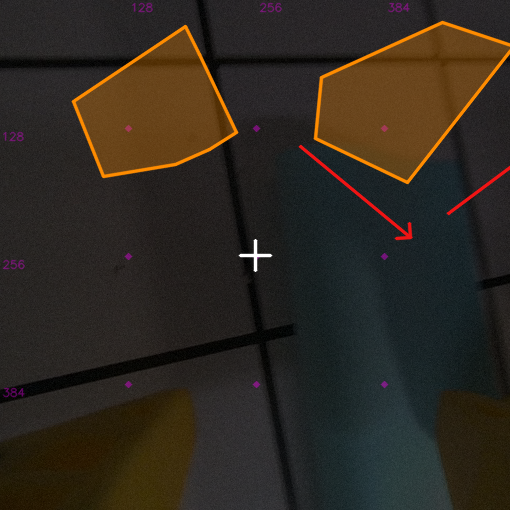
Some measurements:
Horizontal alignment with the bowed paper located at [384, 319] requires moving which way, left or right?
For the bowed paper located at [384, 319], it's right.
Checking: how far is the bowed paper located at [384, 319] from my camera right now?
It's about 16.2cm away.
